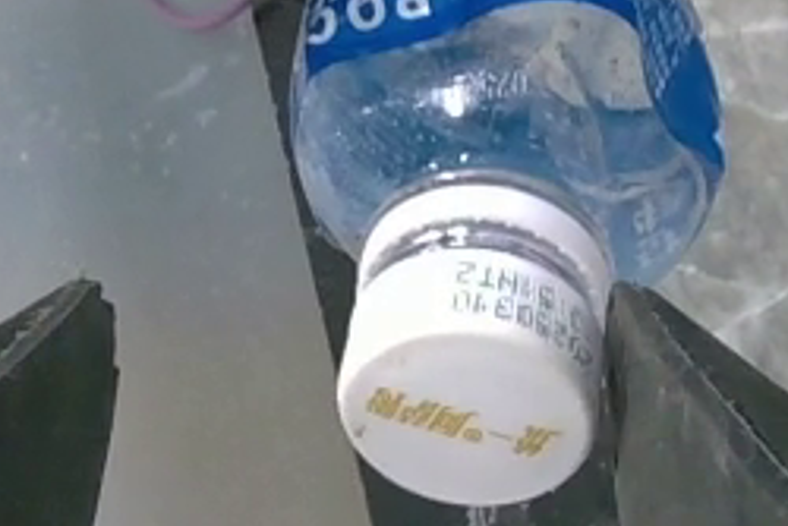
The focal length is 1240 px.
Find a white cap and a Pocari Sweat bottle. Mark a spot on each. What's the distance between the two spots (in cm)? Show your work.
White cap: pixel (474, 357), depth ≈ 13.3 cm
Pocari Sweat bottle: pixel (509, 111), depth ≈ 16.5 cm
Offset in the image plane ≈ 2.8 cm
Depth offset = 16.5 − 13.3 = 3.2 cm
Straight-line distance = √(offset in the image plane² + depth offset²) = √(2.8² + 3.2²) = 4.3 cm
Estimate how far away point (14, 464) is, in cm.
11.1
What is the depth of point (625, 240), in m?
0.176
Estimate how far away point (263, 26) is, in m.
0.534
